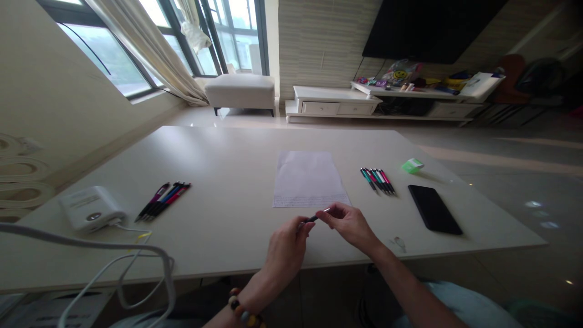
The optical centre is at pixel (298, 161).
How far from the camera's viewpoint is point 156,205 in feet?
1.172

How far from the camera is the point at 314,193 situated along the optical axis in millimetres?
419

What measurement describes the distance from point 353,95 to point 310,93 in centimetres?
49.3

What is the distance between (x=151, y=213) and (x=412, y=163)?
30.61 inches

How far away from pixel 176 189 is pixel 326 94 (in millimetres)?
1668

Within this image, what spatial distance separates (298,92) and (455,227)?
1.646 metres

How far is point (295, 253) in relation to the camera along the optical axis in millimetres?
231

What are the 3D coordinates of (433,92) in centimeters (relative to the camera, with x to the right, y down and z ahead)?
(137.5, -92.8, 147.2)

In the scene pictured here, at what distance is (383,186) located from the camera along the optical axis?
1.493ft

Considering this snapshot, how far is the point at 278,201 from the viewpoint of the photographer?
39.1 centimetres

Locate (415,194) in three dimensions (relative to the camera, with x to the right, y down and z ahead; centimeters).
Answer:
(35.2, 13.1, 43.5)

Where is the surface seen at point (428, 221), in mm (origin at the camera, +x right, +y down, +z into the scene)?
(331, 205, 369)

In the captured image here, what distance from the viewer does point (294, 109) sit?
1.611 m

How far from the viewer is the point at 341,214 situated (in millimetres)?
292

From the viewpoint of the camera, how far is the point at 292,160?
0.532 metres

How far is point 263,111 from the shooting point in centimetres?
173.2
